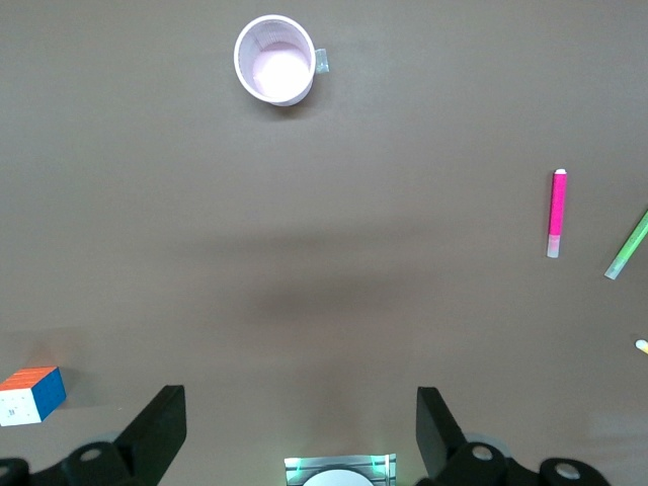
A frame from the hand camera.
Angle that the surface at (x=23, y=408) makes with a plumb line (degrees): 86 deg
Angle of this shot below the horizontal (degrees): 74 deg
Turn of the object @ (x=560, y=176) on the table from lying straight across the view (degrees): 84 deg
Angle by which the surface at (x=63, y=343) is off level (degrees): 0 deg
